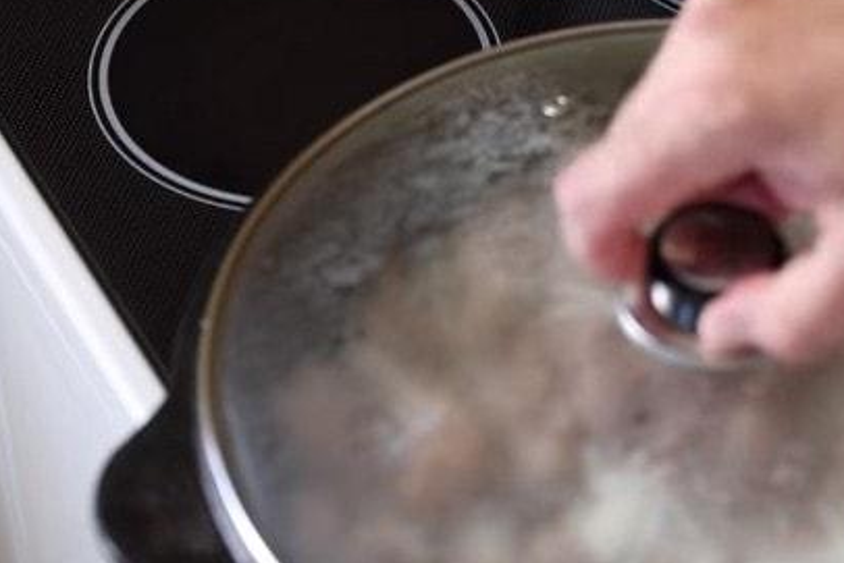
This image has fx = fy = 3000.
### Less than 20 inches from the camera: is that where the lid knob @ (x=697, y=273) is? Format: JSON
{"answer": false}

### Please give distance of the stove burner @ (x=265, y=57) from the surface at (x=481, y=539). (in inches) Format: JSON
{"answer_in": 12.3}

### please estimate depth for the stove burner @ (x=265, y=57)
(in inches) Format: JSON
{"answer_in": 43.4}

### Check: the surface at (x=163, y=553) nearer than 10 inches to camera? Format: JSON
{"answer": false}

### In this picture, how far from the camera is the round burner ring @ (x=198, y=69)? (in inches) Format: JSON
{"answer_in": 43.1}

